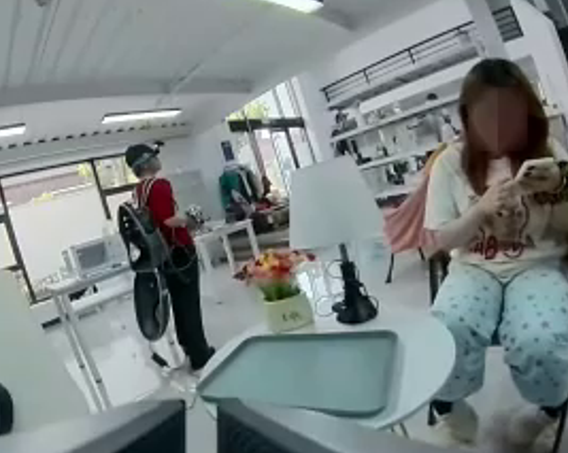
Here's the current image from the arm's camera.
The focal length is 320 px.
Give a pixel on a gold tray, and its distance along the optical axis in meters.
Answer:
Gold tray not found.
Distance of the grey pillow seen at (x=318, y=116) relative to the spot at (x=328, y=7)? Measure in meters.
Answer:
Not in the image.
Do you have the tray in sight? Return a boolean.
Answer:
True
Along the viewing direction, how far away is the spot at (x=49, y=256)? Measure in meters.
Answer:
Around 3.79 m.
